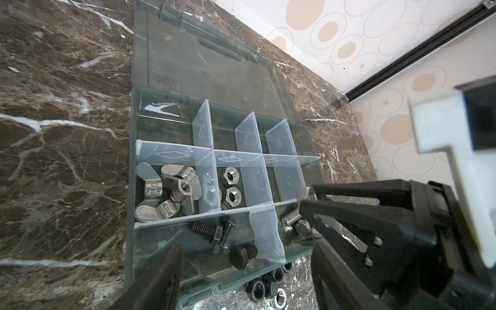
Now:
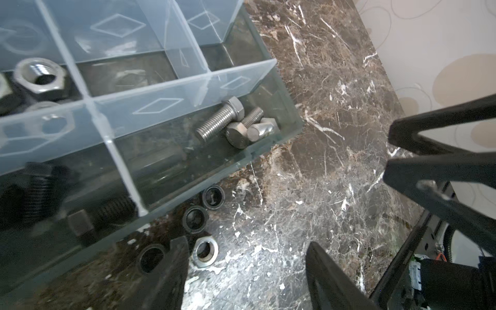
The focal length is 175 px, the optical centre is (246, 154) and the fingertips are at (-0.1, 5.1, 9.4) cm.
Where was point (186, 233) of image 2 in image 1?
[275, 281]
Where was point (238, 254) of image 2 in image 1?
[291, 309]
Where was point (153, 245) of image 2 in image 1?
[260, 281]
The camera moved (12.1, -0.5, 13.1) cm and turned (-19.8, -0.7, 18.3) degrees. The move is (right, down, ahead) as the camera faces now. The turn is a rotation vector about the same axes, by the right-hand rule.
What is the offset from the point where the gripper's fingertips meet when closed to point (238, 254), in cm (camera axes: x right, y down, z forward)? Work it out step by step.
Match in image 1: (291, 309)
Lens distortion: small
Without the rotation = (291, 309) rotated by (19.8, 0.7, -18.3) degrees = (314, 208)
Shift in x = 314 - 238 = 76 px
Pixels from centre = 314 - 246 = 68 px
Depth = (focal length * move right - pixels from centre * move ahead) / shift = (175 * 12.1 - 68 * 13.1) / 76 = (2117.5 - 890.8) / 76 = 1226.7 / 76 = 16.1 cm
Right of the camera: about -0.7 cm
Down from the camera: about 8.6 cm
From the fingertips = (right, down, depth) - fingertips = (-0.7, 8.6, 16.1) - (-0.1, 5.1, 9.4) = (-0.6, 3.5, 6.7) cm
Between the fingers? no
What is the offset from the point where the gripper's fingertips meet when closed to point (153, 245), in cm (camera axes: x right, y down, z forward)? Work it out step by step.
Match in image 1: (260, 281)
Lens distortion: small
Without the rotation = (260, 281) rotated by (19.8, 0.7, -18.3) degrees = (284, 197)
Shift in x = 284 - 153 = 131 px
Pixels from centre = 284 - 246 = 38 px
Depth = (focal length * move right - pixels from centre * move ahead) / shift = (175 * 12.1 - 38 * 13.1) / 131 = (2117.5 - 497.8) / 131 = 1619.7 / 131 = 12.4 cm
Right of the camera: about -6.6 cm
Down from the camera: about 6.0 cm
From the fingertips = (right, down, depth) - fingertips = (-6.6, 6.0, 12.4) - (-0.1, 5.1, 9.4) = (-6.5, 0.9, 3.0) cm
Between the fingers? no
